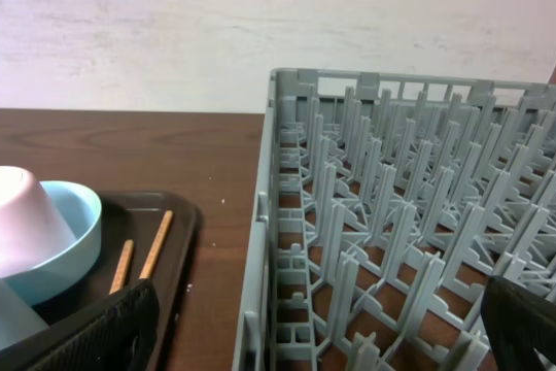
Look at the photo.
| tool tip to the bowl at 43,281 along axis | 119 mm |
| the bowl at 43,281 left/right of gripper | left |
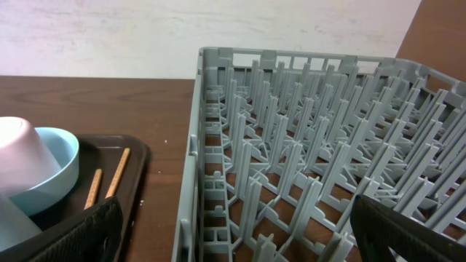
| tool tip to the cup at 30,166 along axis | 129 mm |
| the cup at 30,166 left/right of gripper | left |
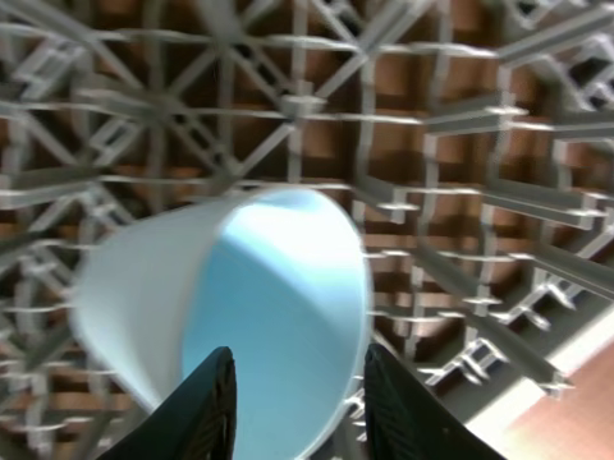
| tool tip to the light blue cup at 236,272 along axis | 63 mm |
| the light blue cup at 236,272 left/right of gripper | left |
